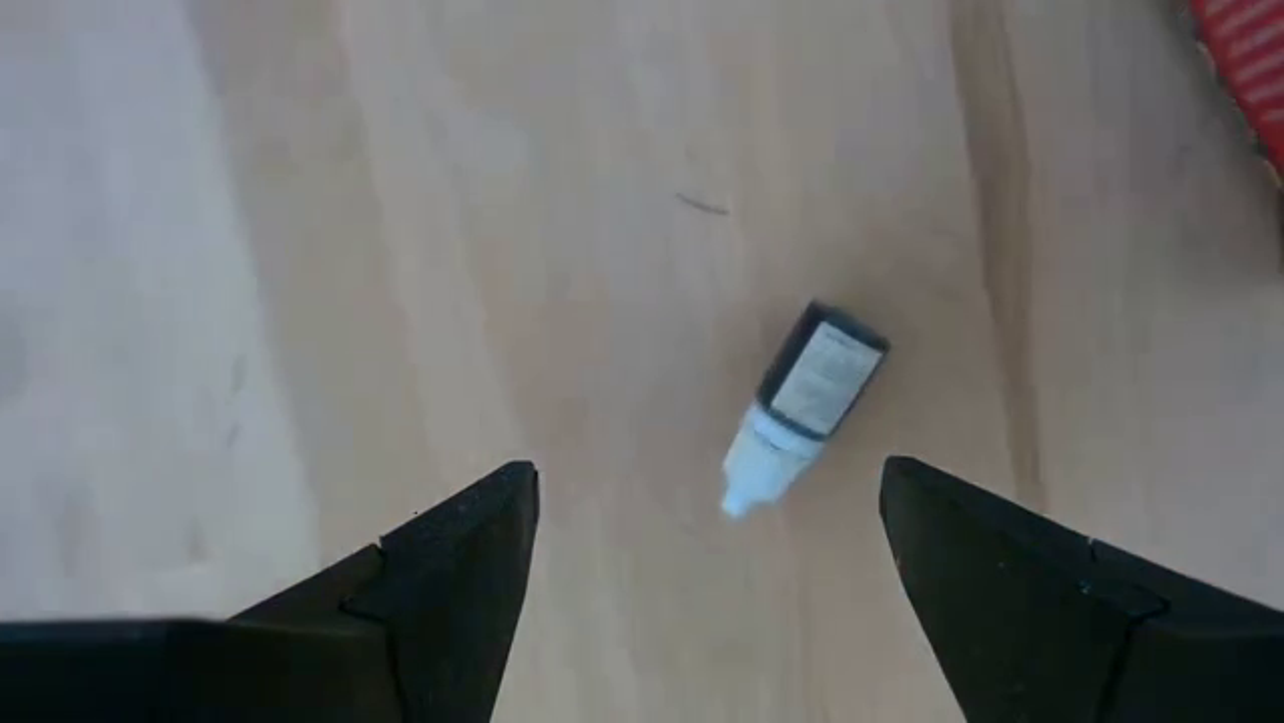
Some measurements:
[request] Is the width of the small white-capped bottle under 0.03 m?
(1) No
(2) Yes
[reply] 2
[request] Is a finger opening of 0.025 m too small for the white cap at (x=773, y=452)?
(1) No
(2) Yes
[reply] 1
